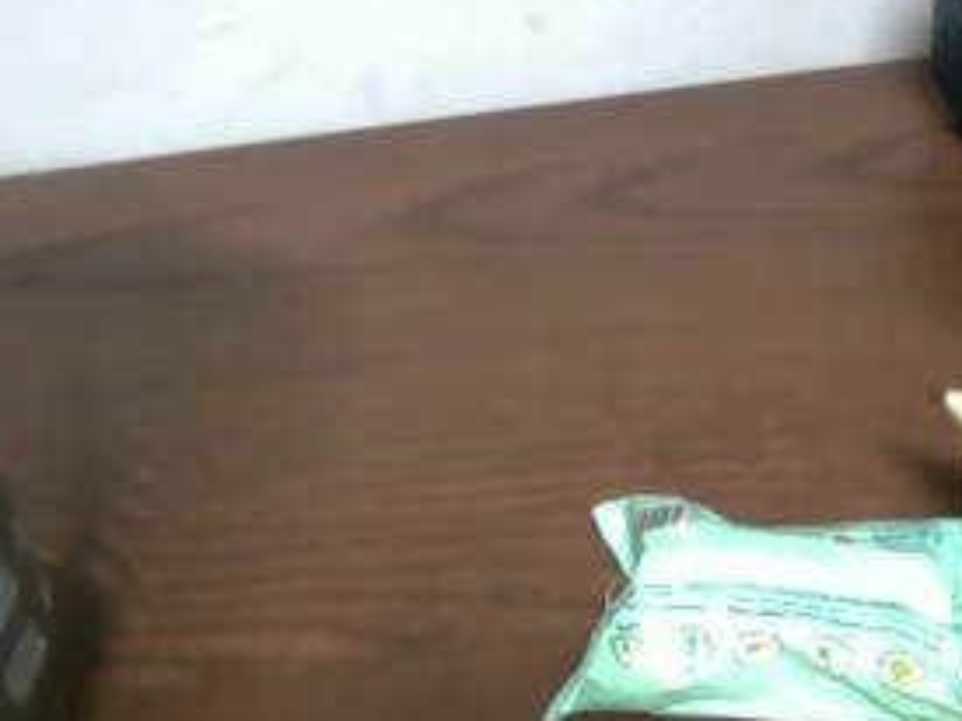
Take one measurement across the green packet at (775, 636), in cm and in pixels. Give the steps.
Real size ≈ 5.6 cm
Opposite edges: (773, 717), (780, 528)
Apparent size = √((780 − 773)² + (717 − 528)²) = 189 px
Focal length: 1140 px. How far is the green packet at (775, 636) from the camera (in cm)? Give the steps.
Distance from the camera = focal length × real size ÷ apparent size = 1140 × 5.6 ÷ 189 = 33.8 cm
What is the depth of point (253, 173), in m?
0.57
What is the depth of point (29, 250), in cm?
53.9
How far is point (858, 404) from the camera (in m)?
0.41
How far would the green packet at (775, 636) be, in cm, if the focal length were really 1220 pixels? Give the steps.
Distance from the camera = focal length × real size ÷ apparent size = 1220 × 5.6 ÷ 189 = 36.1 cm
